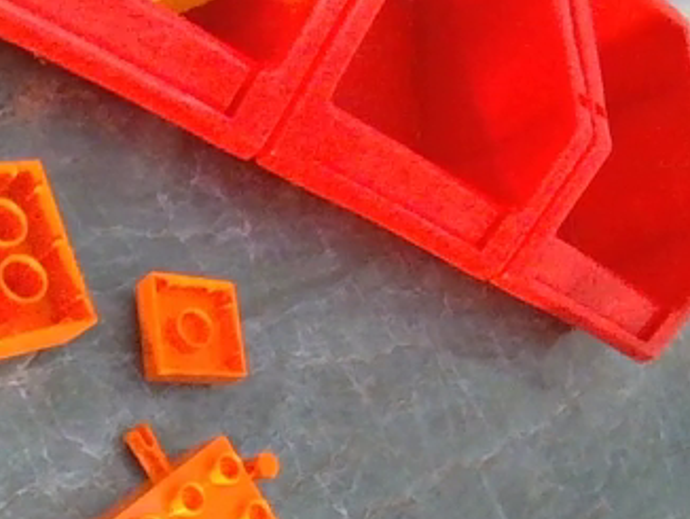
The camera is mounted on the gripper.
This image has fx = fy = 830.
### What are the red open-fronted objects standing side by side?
They are plastic storage bins.

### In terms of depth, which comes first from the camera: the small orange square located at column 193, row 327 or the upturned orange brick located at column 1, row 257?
the upturned orange brick

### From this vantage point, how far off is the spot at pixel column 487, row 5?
around 39.7 cm

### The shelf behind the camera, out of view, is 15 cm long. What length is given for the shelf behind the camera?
15 cm

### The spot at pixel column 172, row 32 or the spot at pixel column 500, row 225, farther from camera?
the spot at pixel column 500, row 225

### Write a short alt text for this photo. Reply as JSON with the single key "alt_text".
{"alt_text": "Orange toy bricks on a grey surface beside a row of red plastic bins"}

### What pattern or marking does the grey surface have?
Faint pale veins, like stone

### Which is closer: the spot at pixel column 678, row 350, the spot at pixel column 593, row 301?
the spot at pixel column 593, row 301

